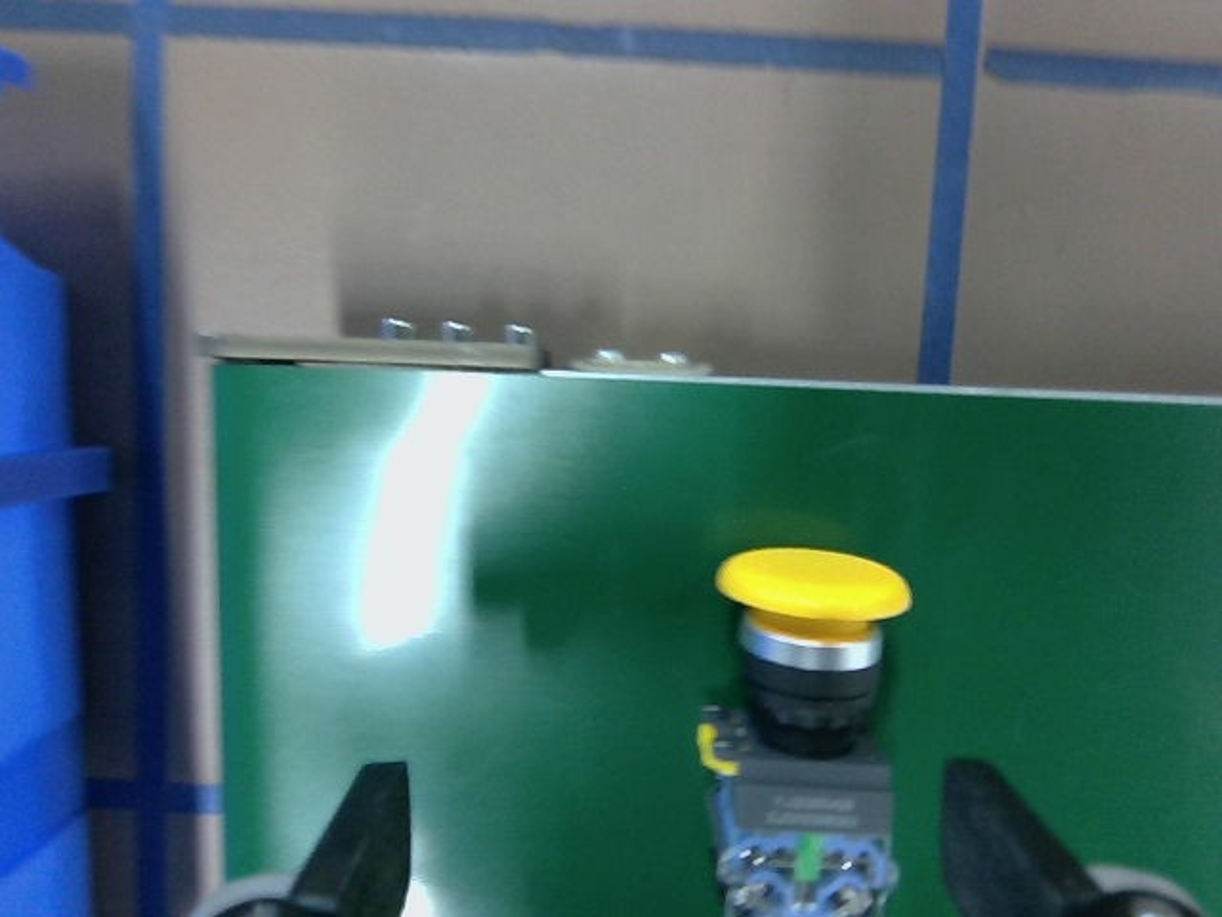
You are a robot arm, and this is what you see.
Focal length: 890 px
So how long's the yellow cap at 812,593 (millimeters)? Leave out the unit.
48
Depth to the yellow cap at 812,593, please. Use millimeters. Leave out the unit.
214
